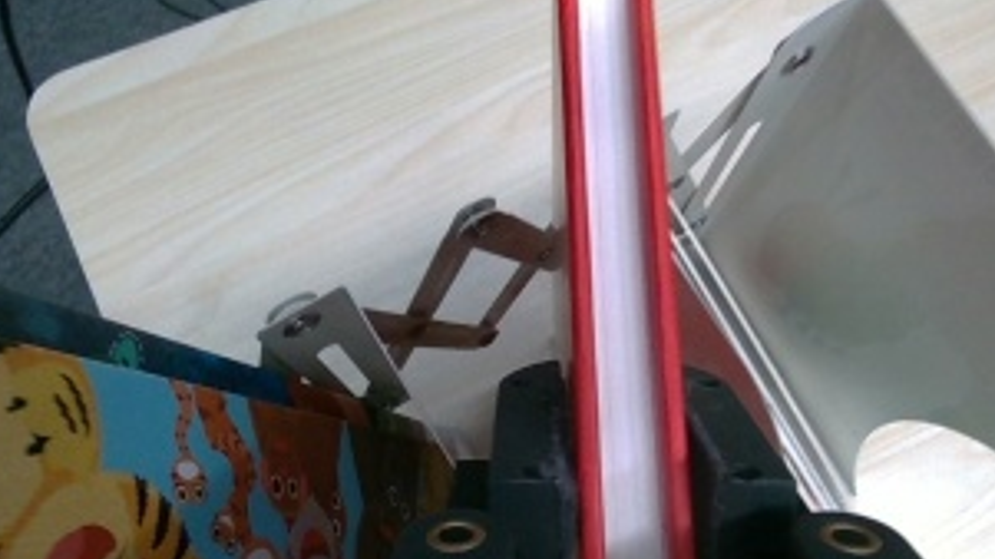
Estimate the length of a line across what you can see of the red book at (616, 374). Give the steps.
Actual size ~ 1.2 cm
Edge pixels: (575, 377), (680, 370)
Size in pixels = sqrt((680 - 575)**2 + (377 - 370)**2) = 105 px
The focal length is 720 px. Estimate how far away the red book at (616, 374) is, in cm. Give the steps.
Distance = focal length * actual size / size in pixels = 720 * 1.2 / 105 = 8.2 cm
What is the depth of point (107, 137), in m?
0.336
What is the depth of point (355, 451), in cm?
20.0
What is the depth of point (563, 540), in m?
0.079
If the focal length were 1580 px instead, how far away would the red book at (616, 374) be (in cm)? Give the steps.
Distance = focal length * actual size / size in pixels = 1580 * 1.2 / 105 = 18.1 cm
